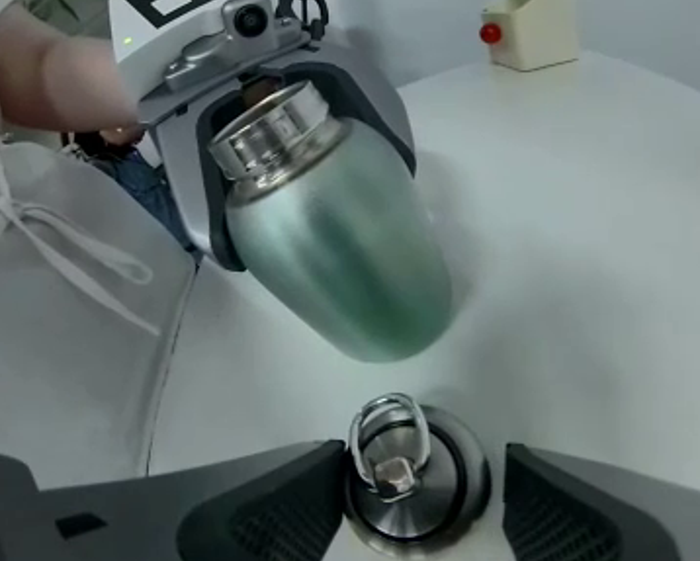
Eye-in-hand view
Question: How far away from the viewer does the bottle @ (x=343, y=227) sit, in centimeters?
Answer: 9.7 centimeters

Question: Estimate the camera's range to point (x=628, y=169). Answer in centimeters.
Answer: 14.3 centimeters

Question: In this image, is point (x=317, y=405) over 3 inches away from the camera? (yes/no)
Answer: yes

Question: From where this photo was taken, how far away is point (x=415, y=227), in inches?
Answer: 4.5 inches

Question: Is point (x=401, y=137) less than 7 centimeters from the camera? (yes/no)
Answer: no

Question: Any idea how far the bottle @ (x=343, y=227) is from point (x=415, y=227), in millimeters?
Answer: 32 millimeters

